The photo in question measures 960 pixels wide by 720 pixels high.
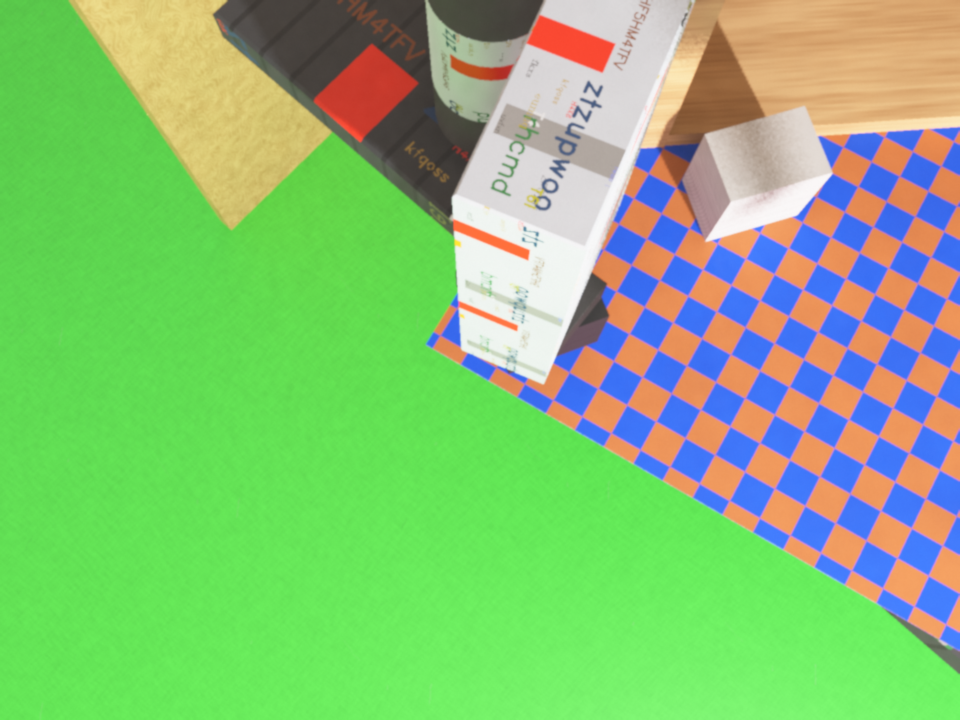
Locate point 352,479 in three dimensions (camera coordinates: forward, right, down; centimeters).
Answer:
(122.3, -15.9, 14.9)

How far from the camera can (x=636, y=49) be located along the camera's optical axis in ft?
0.903

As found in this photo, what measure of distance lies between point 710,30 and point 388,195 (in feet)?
3.006

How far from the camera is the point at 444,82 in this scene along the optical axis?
18.83 inches

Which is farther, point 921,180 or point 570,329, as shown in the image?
point 921,180

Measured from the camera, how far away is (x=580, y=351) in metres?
0.509

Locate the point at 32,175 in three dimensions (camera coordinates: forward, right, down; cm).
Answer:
(131.5, -60.1, -24.8)

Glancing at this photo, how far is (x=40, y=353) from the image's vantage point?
125.9cm

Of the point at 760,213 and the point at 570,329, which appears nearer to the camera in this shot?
the point at 570,329

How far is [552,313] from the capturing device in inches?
12.89

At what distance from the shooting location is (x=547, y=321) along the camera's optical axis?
33.9cm

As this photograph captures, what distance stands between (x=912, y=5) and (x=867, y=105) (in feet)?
0.222

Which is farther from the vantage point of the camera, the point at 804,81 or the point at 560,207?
the point at 804,81

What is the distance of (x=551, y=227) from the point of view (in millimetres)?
263

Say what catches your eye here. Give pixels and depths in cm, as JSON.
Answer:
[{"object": "box", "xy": [556, 171], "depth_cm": 26.7}]

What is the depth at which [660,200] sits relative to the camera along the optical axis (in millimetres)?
528

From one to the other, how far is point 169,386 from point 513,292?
3.323ft

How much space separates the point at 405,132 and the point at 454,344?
12.4 centimetres
